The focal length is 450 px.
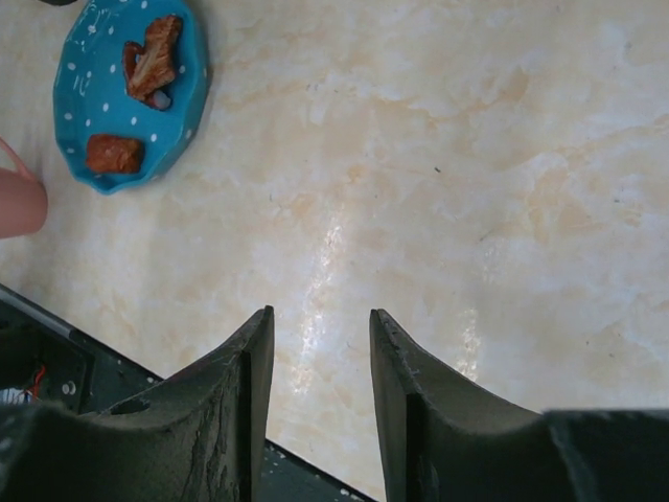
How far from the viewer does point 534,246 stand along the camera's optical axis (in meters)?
0.259

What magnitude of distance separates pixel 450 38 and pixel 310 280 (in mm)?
186

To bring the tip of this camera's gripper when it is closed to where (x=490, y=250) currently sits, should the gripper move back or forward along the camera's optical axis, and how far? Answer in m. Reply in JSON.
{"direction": "forward", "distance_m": 0.121}

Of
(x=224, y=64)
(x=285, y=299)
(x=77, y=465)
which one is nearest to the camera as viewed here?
(x=77, y=465)

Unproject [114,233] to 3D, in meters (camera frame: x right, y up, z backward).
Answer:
(-0.213, 0.017, -0.436)

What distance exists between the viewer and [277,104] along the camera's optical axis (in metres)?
0.349

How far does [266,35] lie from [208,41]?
6.2cm

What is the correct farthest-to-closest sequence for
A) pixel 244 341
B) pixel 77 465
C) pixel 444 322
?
pixel 444 322 > pixel 244 341 > pixel 77 465

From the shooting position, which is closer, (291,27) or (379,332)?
(379,332)

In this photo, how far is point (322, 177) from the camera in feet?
1.075

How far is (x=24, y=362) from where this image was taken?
45.4 centimetres

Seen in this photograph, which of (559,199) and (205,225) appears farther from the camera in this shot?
(205,225)

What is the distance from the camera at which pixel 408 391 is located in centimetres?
8.1

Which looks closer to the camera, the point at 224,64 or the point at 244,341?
the point at 244,341

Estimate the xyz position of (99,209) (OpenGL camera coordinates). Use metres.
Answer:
(-0.233, 0.041, -0.447)

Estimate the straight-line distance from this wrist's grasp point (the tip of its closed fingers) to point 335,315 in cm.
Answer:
17.2

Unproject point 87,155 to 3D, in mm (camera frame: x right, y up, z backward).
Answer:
(-233, 90, -424)

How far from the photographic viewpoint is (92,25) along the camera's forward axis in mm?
436

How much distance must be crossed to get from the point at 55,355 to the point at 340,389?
323 mm

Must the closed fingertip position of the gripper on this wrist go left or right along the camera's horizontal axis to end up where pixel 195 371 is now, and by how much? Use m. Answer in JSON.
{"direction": "left", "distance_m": 0.024}

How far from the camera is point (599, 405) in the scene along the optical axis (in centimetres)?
24.1

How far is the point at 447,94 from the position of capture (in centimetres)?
28.6

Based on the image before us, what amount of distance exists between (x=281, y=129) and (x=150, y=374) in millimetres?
249

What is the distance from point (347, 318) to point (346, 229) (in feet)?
0.203

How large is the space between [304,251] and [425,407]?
0.265 meters

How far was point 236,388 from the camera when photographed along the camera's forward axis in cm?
8.9

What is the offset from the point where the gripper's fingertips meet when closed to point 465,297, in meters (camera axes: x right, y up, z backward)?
(0.084, -0.007, -0.128)
